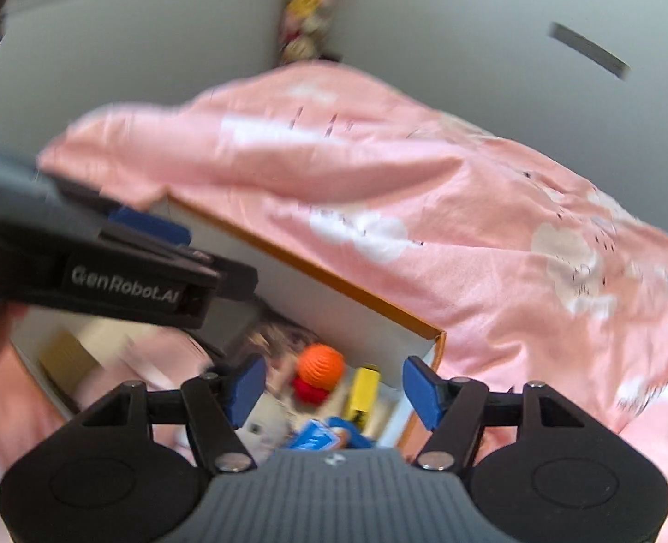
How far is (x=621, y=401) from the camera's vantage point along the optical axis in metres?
0.35

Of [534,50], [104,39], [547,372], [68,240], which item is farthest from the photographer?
[534,50]

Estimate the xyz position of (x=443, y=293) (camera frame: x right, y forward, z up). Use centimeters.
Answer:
(11.8, 36.1, -2.4)

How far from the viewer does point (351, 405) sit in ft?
0.88

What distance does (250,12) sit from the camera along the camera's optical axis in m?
1.42

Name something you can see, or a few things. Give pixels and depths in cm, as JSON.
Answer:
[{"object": "orange-rimmed white box", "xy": [323, 278], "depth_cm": 27.9}, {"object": "blue packet", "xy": [316, 437], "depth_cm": 21.4}, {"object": "tan box", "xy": [62, 354], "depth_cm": 23.4}, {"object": "yellow toy", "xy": [365, 390], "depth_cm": 27.9}]

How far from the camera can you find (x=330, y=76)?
0.86 metres

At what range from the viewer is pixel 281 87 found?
0.77 meters

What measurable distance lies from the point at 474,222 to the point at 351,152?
190 millimetres

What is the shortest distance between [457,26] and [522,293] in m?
1.70

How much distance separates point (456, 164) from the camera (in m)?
0.45

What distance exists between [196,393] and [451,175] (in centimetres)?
44.2

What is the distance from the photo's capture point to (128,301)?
3.41 inches

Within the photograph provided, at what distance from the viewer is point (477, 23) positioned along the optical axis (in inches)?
51.81

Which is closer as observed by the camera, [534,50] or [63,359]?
[63,359]

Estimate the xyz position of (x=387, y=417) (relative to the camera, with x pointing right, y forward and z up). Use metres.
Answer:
(0.051, 0.305, -0.138)

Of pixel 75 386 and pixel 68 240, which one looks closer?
pixel 68 240

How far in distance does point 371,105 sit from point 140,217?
2.413 feet
